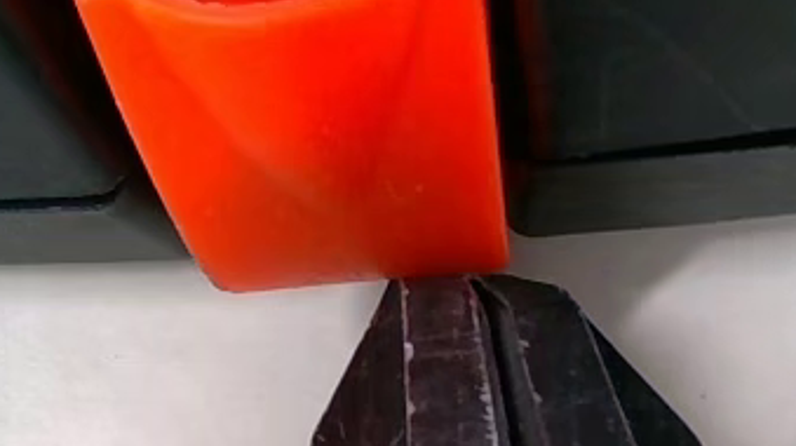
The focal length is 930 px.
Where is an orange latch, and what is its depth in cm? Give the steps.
Pixel: (308, 102)
Endpoints: (115, 99), (489, 67)
Apparent size = √((489 − 115)² + (99 − 67)²) = 375 px
Real size ≈ 2.7 cm
Depth = focal length × real size / apparent size = 930 × 2.7 / 375 = 6.7 cm
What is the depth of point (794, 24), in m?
0.061
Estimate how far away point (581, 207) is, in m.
0.085
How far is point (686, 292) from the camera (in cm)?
10.2
